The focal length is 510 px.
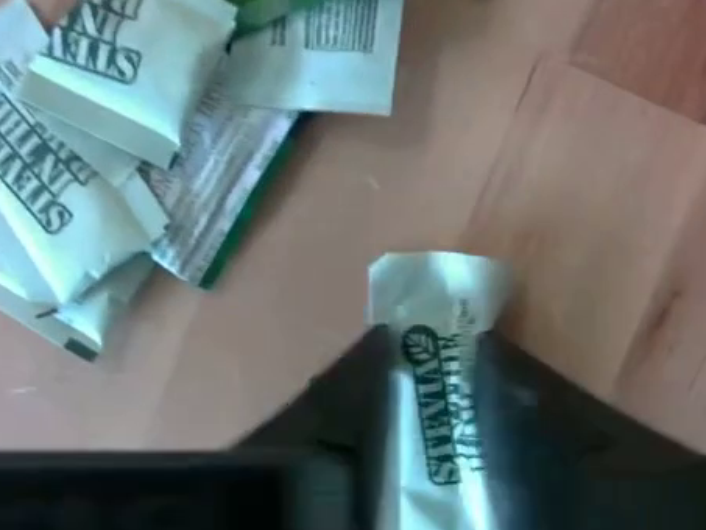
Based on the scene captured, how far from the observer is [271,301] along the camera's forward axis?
0.110 meters

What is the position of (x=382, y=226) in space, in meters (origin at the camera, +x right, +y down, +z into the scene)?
(0.006, -0.008, 0.108)

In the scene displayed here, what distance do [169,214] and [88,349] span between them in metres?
0.034

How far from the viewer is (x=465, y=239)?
0.349 feet

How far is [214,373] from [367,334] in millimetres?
35

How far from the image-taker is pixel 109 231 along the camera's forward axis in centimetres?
10.8

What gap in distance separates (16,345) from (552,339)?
116 millimetres

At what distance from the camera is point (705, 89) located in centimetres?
10.2

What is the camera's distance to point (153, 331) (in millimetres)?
112

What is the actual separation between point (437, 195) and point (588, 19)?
0.162 feet

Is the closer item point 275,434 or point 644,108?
point 275,434

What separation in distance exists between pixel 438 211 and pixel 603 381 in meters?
0.051

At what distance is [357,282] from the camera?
0.356 ft

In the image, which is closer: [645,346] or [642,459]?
[642,459]

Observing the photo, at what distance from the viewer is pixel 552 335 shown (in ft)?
0.347

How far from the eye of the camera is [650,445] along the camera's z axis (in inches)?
2.27

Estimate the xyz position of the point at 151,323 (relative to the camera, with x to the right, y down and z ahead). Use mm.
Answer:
(-43, 13, 112)

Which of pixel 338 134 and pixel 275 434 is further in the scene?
pixel 338 134

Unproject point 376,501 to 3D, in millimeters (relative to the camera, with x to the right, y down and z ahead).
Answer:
(4, 38, 81)

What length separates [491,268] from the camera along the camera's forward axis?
104 millimetres

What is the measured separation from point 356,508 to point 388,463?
40 mm
